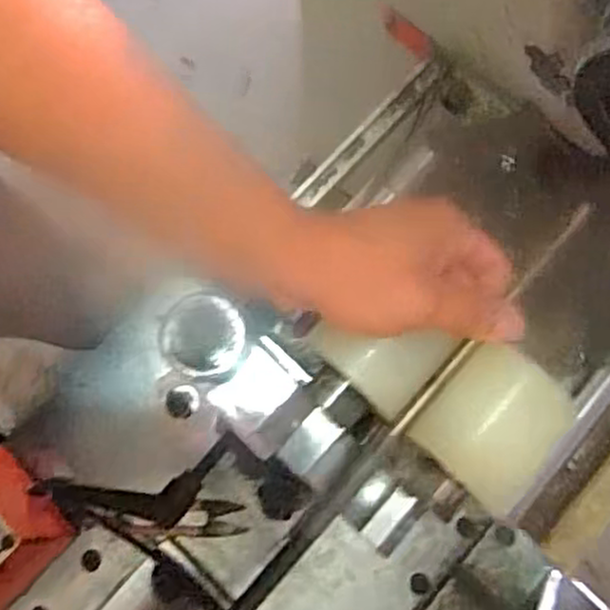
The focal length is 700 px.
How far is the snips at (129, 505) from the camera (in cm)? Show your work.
Edges: (43, 493), (246, 511)
Real size ~ 14.9 cm
Size in pixels = sqrt((246 - 43)**2 + (511 - 493)**2) = 204 px
Distance from the camera = focal length * real size / size in pixels = 700 * 14.9 / 204 = 51.1 cm
